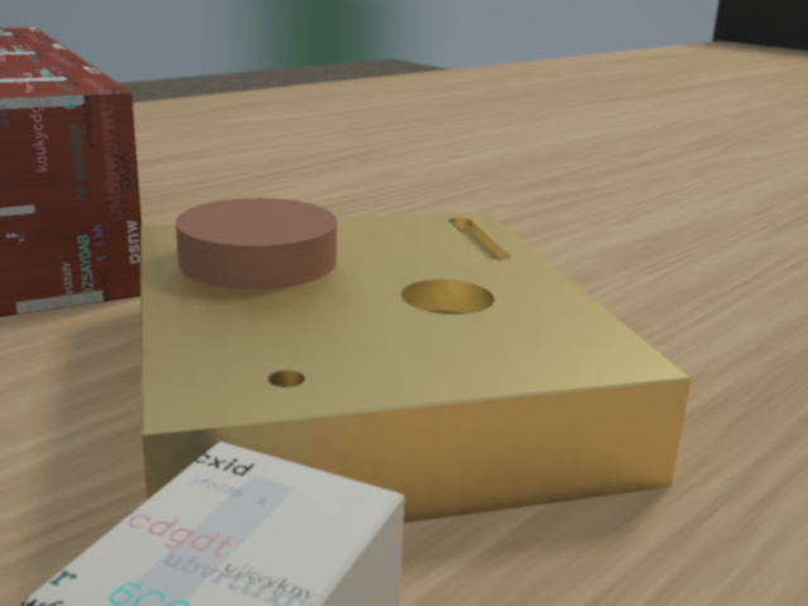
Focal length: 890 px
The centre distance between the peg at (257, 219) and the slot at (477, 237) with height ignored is 8 cm.
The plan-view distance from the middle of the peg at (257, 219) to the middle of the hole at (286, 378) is 8 cm.
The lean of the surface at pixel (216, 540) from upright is 90 degrees.
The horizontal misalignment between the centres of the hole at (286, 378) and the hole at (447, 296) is 7 cm.
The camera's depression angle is 23 degrees.
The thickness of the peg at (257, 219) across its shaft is 5 cm.
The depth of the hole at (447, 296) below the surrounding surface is 1 cm.
